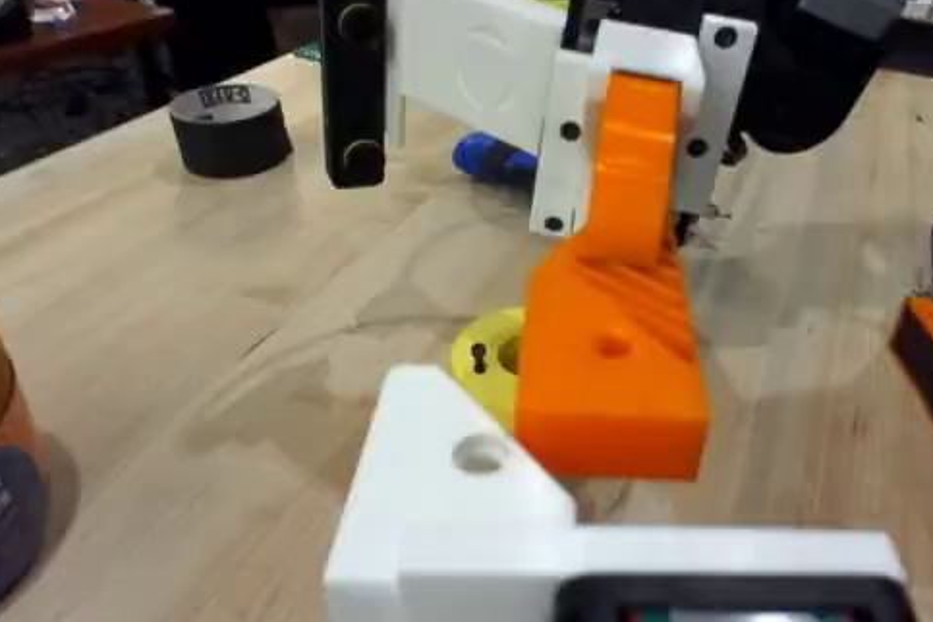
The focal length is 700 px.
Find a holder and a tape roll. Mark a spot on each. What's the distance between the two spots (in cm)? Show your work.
Holder: at (493, 387), depth ~ 37.7 cm
Tape roll: at (228, 128), depth ~ 55.7 cm
Gap in the image plane ~ 29.0 cm
Depth gap = 55.7 - 37.7 = 18.0 cm
Distance = sqrt(gap in the image plane**2 + depth gap**2) = sqrt(29.0**2 + 18.0**2) = 34.1 cm
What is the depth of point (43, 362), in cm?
39.7
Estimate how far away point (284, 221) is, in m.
0.530
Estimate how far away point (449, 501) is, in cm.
12.1
